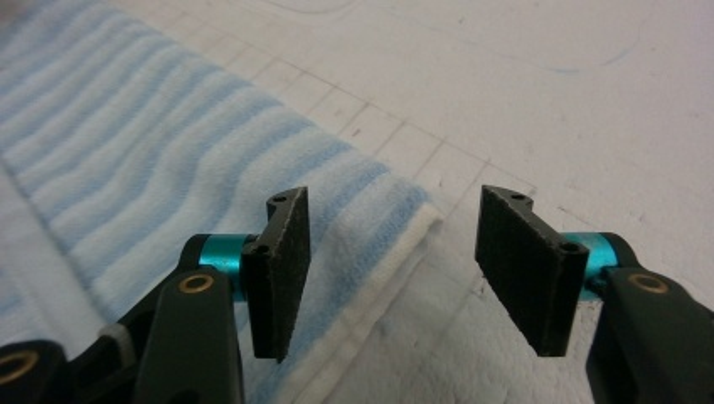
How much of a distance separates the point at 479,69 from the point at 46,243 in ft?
0.642

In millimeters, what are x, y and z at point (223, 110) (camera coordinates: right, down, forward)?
(-58, -40, 160)

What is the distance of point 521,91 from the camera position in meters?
0.159

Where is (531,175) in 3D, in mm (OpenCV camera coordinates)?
(66, -10, 139)

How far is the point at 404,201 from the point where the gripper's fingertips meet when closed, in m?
0.010

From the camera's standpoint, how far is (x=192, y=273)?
2.75 inches

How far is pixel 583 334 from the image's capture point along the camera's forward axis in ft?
0.360

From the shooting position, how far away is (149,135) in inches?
6.42

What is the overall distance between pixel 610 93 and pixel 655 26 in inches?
2.02

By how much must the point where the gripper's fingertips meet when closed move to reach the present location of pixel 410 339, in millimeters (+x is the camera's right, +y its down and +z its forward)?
(8, 37, 2)

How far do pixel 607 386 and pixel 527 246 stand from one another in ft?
0.089

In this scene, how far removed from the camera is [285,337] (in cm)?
7.4

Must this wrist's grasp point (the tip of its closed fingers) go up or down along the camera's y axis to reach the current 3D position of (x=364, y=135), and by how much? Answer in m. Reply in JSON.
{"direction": "up", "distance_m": 0.035}

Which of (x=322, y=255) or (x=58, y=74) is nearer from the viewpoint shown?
(x=322, y=255)

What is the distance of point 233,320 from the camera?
0.192ft

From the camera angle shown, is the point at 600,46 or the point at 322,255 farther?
the point at 600,46

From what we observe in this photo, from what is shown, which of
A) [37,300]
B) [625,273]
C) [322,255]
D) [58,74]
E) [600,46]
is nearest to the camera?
[625,273]

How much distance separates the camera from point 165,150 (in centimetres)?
15.5

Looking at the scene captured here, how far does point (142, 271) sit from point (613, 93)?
20.1cm

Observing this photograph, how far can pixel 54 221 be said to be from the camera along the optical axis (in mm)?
147

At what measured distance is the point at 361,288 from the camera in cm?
11.6

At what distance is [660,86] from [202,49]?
8.54 inches

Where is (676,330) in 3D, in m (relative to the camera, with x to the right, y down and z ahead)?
(0.047, 0.019, 0.054)

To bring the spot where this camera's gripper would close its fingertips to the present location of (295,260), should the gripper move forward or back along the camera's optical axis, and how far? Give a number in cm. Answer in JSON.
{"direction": "back", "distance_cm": 2.7}

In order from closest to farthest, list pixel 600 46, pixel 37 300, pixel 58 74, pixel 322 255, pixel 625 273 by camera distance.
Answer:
pixel 625 273, pixel 322 255, pixel 37 300, pixel 600 46, pixel 58 74

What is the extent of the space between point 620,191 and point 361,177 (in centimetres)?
9.4

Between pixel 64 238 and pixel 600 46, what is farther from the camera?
pixel 600 46
